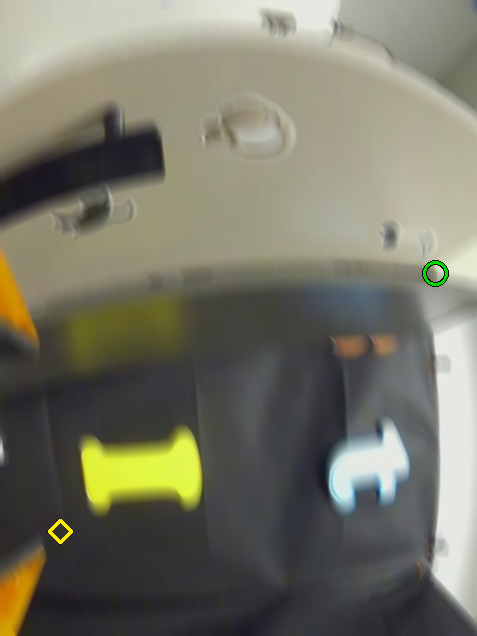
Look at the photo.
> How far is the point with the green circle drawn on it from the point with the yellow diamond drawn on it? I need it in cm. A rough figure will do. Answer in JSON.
{"estimate_cm": 98}
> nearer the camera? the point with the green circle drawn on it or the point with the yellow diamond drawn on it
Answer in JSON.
{"estimate": "point with the green circle drawn on it"}
